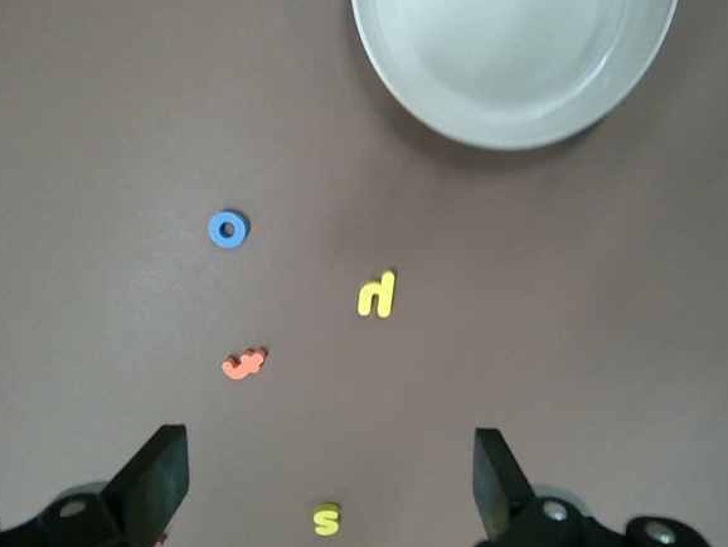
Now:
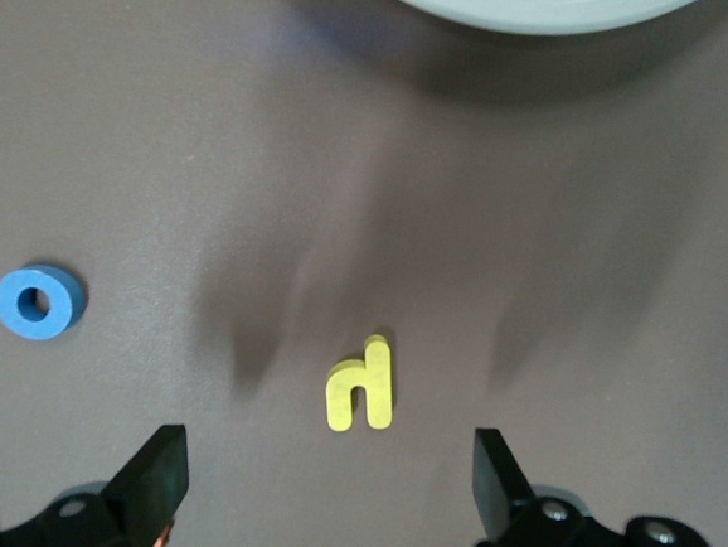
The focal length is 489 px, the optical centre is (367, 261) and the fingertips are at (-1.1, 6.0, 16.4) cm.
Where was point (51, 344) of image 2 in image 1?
[231, 250]
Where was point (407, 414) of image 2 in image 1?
[398, 312]
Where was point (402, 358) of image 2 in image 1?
[399, 284]
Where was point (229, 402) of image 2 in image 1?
[308, 292]
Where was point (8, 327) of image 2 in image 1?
[213, 240]
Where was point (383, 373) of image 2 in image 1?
[389, 289]
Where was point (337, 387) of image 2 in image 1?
[365, 293]
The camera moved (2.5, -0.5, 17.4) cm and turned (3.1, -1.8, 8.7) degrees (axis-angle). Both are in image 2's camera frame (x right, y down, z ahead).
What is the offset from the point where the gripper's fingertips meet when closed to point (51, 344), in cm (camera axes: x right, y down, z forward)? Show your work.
Match in image 1: (231, 250)
Lens distortion: small
Without the rotation = (231, 250) rotated by (-3.1, 1.8, -8.7) degrees = (249, 296)
Shift in x = 249 - 51 = 198 px
Pixels from centre = 249 - 367 = -118 px
Depth = (focal length * move right - pixels from centre * move ahead) / shift = (489 * 2.5 - (-118) * 17.4) / 198 = (1222.5 - (-2053.2)) / 198 = 3275.7 / 198 = 16.5 cm
Right of the camera = (x - centre x) * depth / focal length = (51 - 367) * 16.5 / 489 = -10.7 cm
Down from the camera = (y - centre y) * depth / focal length = (344 - 261) * 16.5 / 489 = 2.8 cm
Offset = (right, down, depth) - fingertips = (-10.7, 2.8, 16.5) - (-1.1, 6.0, 16.4) = (-9.6, -3.2, 0.1) cm
Is that point where the fingertips would close? no
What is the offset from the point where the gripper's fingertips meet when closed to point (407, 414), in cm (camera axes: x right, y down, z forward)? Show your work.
Match in image 1: (398, 312)
Lens distortion: small
Without the rotation = (398, 312) rotated by (-3.1, 1.8, -8.7) degrees = (423, 332)
Shift in y = 332 - 414 = -82 px
Pixels from centre = 332 - 261 = 71 px
Depth = (focal length * move down - pixels from centre * move ahead) / shift = (489 * (-0.5) - 71 * 17.4) / (-82) = (-244.5 - 1235.4) / (-82) = -1479.9 / (-82) = 18.0 cm
Right of the camera = (x - centre x) * depth / focal length = (407 - 367) * 18.0 / 489 = 1.5 cm
Down from the camera = (y - centre y) * depth / focal length = (414 - 261) * 18.0 / 489 = 5.6 cm
Offset = (right, down, depth) - fingertips = (1.5, 5.6, 18.0) - (-1.1, 6.0, 16.4) = (2.6, -0.4, 1.6) cm
Is that point where the fingertips would close? no
